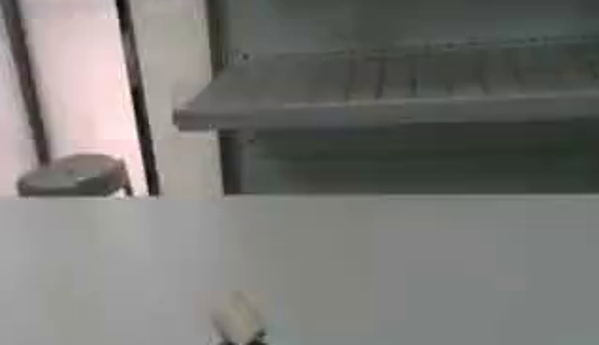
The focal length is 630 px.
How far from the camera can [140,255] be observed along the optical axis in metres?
0.463

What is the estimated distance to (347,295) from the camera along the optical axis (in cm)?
39.2

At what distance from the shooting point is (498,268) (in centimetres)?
41.1

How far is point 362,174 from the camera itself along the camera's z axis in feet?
4.835

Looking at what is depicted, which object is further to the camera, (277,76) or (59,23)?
(59,23)

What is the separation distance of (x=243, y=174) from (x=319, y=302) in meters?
1.146

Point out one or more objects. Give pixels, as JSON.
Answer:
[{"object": "cream scrap", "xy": [238, 319]}]

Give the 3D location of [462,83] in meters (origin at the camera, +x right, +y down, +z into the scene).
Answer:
(0.276, -0.149, 1.124)

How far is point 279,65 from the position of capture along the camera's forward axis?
4.521 feet

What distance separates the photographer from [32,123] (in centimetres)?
184.8

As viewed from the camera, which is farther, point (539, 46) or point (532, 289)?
point (539, 46)

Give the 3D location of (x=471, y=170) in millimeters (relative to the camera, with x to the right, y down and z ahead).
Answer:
(374, -1, 1426)

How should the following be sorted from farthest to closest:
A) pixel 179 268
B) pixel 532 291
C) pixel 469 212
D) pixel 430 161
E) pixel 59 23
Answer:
pixel 59 23 > pixel 430 161 > pixel 469 212 > pixel 179 268 > pixel 532 291

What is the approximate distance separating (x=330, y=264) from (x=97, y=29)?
149.2cm

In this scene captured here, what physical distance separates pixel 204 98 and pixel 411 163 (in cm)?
50.8

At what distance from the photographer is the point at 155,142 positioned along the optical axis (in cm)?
114.2

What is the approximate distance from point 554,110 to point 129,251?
0.771m

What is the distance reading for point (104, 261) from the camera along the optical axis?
17.98 inches
